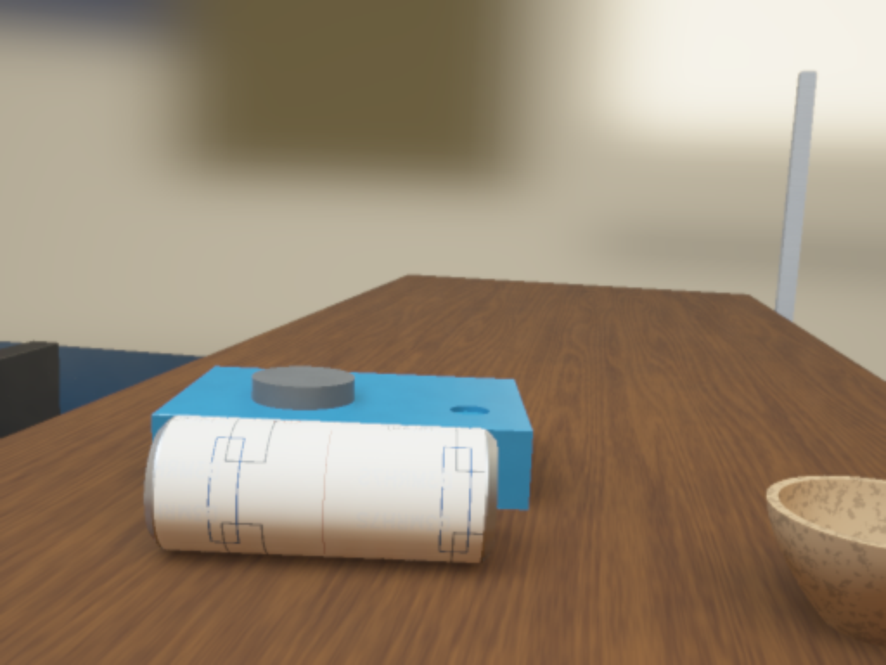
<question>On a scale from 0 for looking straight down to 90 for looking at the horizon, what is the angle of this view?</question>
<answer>About 81°.</answer>
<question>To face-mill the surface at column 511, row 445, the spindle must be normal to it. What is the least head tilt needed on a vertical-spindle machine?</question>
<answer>About 90°.</answer>
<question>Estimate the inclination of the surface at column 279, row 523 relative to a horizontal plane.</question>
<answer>About 77°.</answer>
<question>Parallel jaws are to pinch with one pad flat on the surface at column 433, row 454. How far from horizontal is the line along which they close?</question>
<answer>About 52°.</answer>
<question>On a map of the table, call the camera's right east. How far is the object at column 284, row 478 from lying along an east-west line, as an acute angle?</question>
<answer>About 0°.</answer>
